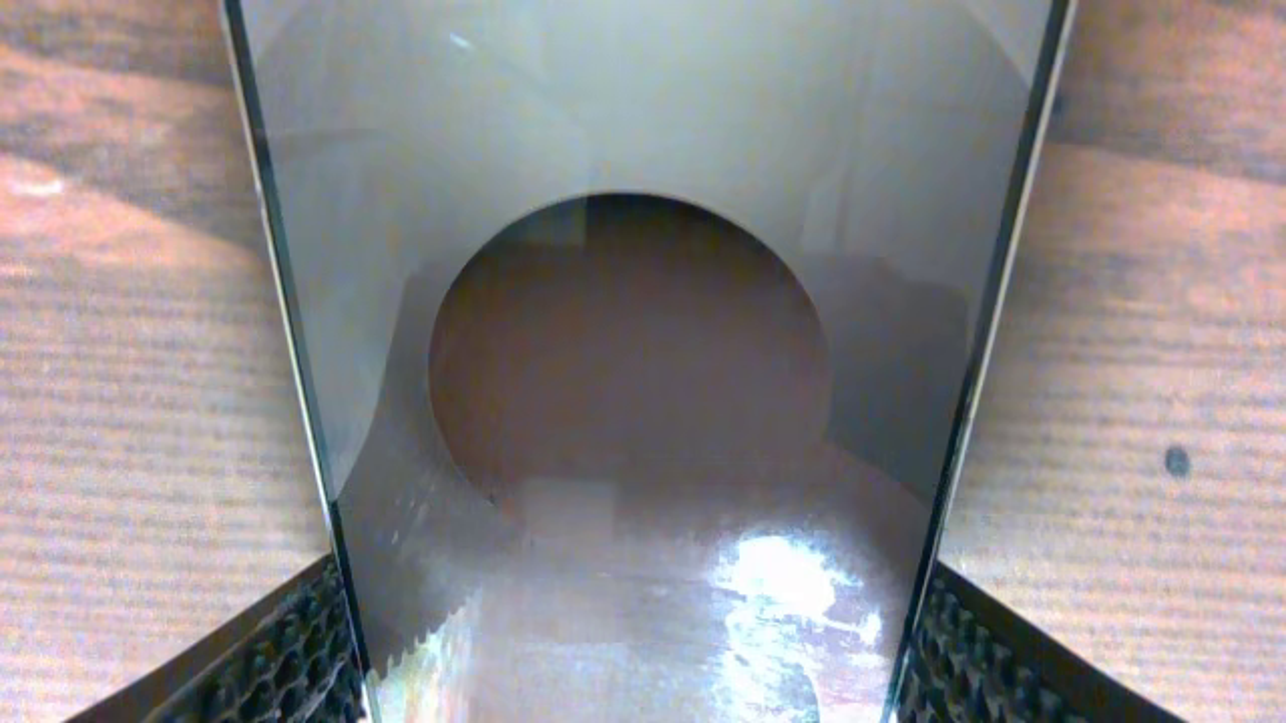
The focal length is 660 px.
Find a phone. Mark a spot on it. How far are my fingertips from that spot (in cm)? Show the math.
Where the fingertips would meet: pixel (641, 593), depth ≈ 9.5 cm
Phone: pixel (646, 213), depth ≈ 7.4 cm
Ahead = object depth − fingertip depth = 7.4 − 9.5 = -2.1 cm
Right of the fingertips ≈ 0.1 cm
Down from the fingertips ≈ -5.0 cm
Total distance = √(ahead² + right² + down²) = √((-2.1)² + 0.1² + (-5.0)²) = 5.4 cm
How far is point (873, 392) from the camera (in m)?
0.082
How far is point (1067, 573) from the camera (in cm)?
9.7
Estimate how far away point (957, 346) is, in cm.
8.1
